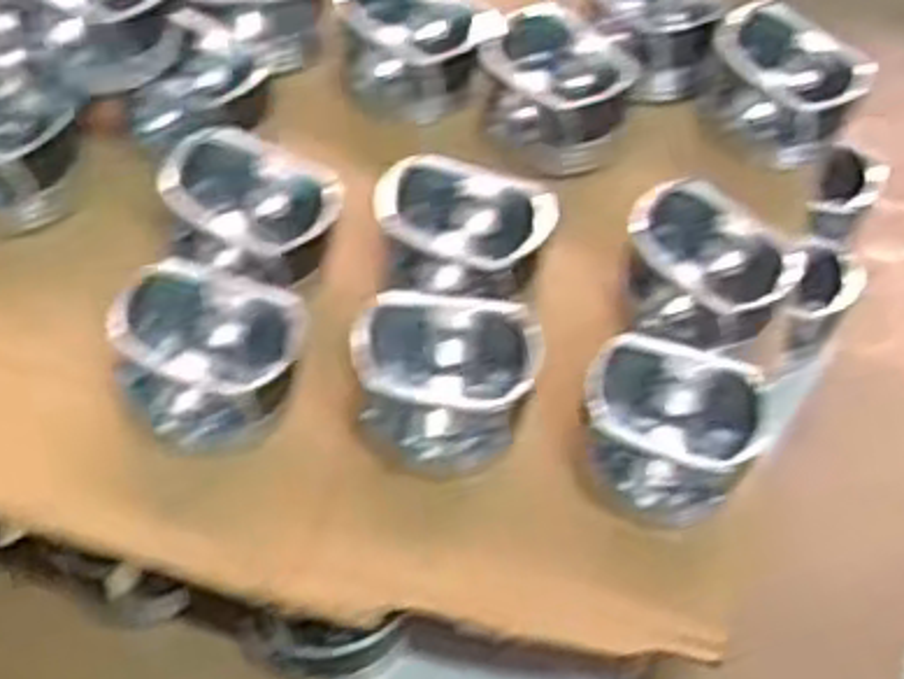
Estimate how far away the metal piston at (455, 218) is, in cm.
61.0
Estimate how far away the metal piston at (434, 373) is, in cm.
56.5
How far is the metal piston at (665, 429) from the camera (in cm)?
55.1
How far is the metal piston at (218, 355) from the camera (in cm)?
56.3
